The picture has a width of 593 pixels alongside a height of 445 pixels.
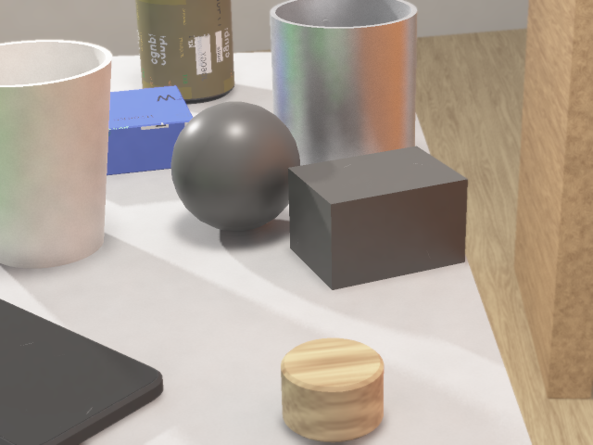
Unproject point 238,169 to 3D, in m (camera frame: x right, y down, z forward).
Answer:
(-0.028, -0.026, 0.568)

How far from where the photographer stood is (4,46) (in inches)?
23.33

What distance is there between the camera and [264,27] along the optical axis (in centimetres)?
413.5

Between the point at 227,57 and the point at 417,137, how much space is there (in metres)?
0.16

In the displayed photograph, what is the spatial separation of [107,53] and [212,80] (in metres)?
0.24

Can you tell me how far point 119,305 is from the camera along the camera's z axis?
534 mm

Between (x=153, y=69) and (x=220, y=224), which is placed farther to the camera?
(x=153, y=69)

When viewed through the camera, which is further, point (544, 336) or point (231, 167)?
point (544, 336)

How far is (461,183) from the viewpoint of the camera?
55.0 cm

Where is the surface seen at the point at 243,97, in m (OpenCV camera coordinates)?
(-0.038, -0.088, 0.822)

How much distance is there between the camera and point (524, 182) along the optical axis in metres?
2.31

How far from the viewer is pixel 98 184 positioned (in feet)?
1.88

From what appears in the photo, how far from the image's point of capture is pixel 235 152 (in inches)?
22.38

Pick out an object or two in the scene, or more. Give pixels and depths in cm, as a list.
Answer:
- cylinder (332, 389): 42.0 cm
- mug (345, 75): 62.4 cm

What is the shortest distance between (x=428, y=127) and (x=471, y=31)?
3.606 ft

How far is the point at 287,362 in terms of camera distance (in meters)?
0.44

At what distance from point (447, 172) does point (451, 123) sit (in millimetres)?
2850

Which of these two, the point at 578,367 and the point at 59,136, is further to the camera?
the point at 578,367
